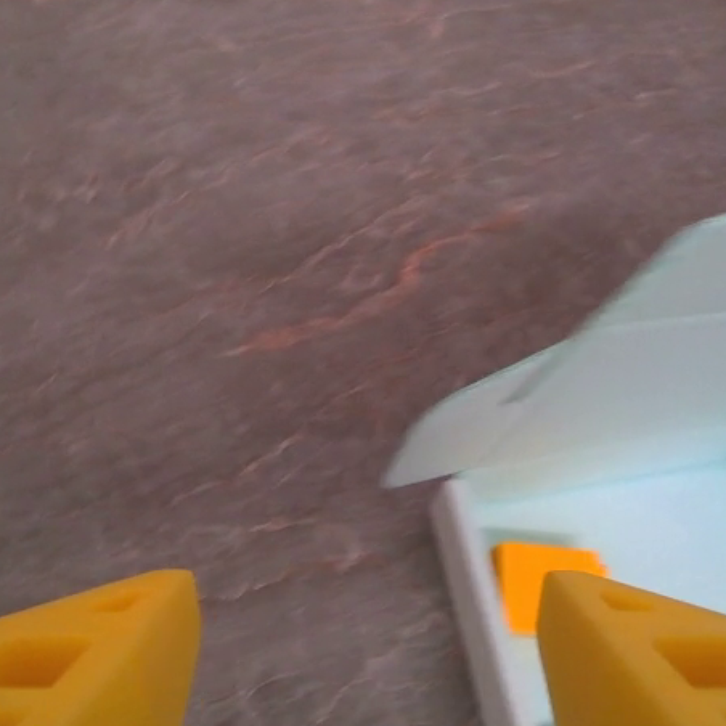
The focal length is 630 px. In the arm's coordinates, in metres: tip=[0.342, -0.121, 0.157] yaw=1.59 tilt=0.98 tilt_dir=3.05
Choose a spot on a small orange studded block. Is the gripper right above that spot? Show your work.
Small orange studded block: at (522, 564)
Spot straight below the gripper: (303, 674)
Offset right in the picture ~ 0.078 m
Offset up in the picture ~ 0.037 m
Picture right, in the arm's axes = (cos(yaw), sin(yaw)) = (cos(1.59), sin(1.59)) = (-0.019, 1.000)
Picture up, in the arm's axes = (-sin(yaw), cos(yaw)) = (-1.000, -0.019)
Move = offset right * picture right + offset up * picture up = 0.078 * (-0.019, 1.000) + 0.037 * (-1.000, -0.019) = (-0.038, 0.077) m
New position = tip + move = (0.342, -0.121) + (-0.038, 0.077) = (0.304, -0.044) m
Distance to move = sqrt((-0.038)**2 + 0.077**2) = 0.086 m
Lined up (within 0.02 m)? 0.086 >= 0.02, so no
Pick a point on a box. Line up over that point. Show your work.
Box: at (651, 444)
Spot straight below the gripper: (303, 674)
Offset right in the picture ~ 0.120 m
Offset up in the picture ~ 0.074 m
Picture right, in the arm's axes = (cos(yaw), sin(yaw)) = (cos(1.59), sin(1.59)) = (-0.019, 1.000)
Picture up, in the arm's axes = (-sin(yaw), cos(yaw)) = (-1.000, -0.019)
Move = offset right * picture right + offset up * picture up = 0.120 * (-0.019, 1.000) + 0.074 * (-1.000, -0.019) = (-0.076, 0.119) m
New position = tip + move = (0.342, -0.121) + (-0.076, 0.119) = (0.266, -0.002) m
Distance to move = sqrt((-0.076)**2 + 0.119**2) = 0.141 m
Lined up before the move (within 0.02 m)? 0.141 >= 0.02, so no
